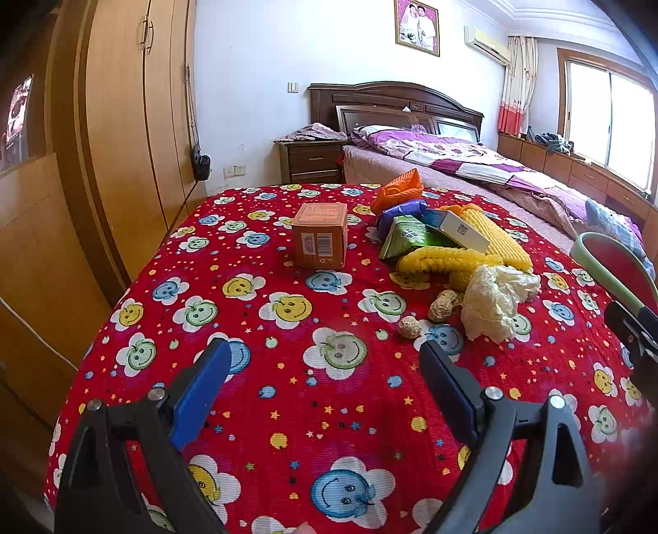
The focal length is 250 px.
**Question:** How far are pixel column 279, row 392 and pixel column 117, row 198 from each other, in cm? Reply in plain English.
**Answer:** It comes to 59.3 centimetres.

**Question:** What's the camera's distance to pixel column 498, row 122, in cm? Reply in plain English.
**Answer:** 230.9 centimetres from the camera.

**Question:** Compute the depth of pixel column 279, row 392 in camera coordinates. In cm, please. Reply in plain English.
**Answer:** It's roughly 12.8 centimetres from the lens.

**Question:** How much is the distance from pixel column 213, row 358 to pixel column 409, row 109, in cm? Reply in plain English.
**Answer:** Around 252.0 centimetres, point to point.

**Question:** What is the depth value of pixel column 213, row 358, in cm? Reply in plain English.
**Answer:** Around 9.4 centimetres.

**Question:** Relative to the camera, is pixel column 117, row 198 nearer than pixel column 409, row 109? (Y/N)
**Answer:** Y

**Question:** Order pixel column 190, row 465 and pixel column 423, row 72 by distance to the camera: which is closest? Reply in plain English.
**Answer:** Should be pixel column 190, row 465.

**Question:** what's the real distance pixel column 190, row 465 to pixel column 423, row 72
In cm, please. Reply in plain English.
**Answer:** That's roughly 286.0 centimetres.

